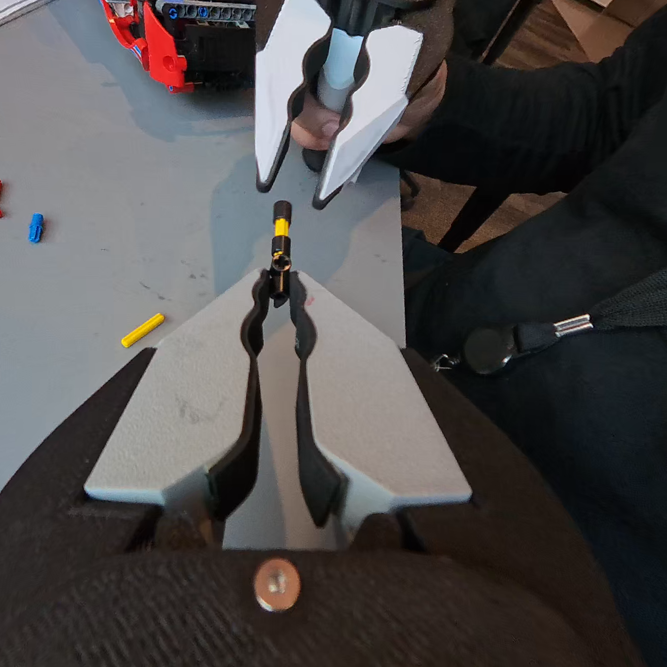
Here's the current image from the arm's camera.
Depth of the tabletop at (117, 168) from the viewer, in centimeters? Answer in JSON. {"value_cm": 22.0}
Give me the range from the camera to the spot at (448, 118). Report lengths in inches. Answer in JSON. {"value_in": 12.4}
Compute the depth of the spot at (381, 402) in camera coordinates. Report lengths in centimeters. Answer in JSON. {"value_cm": 8.4}
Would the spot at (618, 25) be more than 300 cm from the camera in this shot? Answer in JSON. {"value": true}
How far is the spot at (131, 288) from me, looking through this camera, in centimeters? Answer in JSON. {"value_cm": 18.9}
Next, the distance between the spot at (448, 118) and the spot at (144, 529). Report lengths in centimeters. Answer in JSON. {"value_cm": 34.6}
